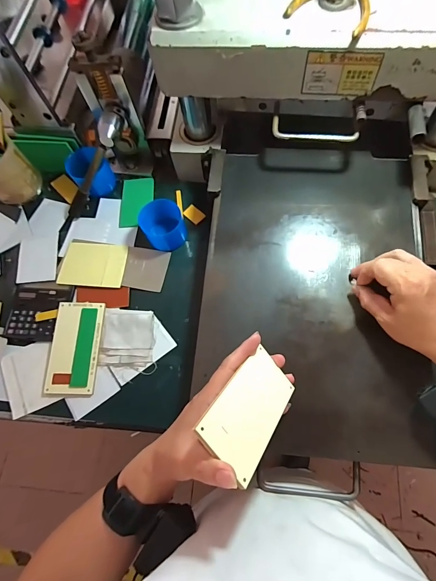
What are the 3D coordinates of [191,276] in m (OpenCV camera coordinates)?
(-0.040, -0.021, 0.493)

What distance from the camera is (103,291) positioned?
49.5 centimetres

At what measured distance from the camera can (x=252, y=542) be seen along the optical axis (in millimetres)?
265

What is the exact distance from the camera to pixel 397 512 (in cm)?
106.6

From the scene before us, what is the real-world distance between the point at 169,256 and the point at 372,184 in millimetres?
325

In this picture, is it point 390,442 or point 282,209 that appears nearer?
point 390,442

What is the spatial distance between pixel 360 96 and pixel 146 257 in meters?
0.37

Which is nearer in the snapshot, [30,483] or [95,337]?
[95,337]

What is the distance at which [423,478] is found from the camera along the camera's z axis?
107.5 cm

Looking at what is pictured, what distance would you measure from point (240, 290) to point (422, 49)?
333 millimetres

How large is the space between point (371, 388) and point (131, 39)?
635 mm

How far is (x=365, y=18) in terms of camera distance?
33.9 cm

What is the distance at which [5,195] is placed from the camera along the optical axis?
560mm

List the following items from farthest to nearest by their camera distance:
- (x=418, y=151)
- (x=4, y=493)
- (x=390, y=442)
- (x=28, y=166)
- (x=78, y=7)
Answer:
(x=4, y=493)
(x=78, y=7)
(x=28, y=166)
(x=418, y=151)
(x=390, y=442)

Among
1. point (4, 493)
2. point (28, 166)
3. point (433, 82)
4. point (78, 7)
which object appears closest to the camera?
point (433, 82)

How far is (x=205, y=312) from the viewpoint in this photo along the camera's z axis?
1.350ft

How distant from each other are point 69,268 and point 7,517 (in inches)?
58.40

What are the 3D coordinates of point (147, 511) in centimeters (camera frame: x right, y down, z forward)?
(-7.2, 22.6, 31.3)

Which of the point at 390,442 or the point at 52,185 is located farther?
the point at 52,185

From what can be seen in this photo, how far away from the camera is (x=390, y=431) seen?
1.103 feet

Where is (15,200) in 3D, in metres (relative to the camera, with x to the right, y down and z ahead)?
(-0.347, -0.154, 0.578)

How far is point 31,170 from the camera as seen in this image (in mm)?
561

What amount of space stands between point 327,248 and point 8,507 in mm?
1729
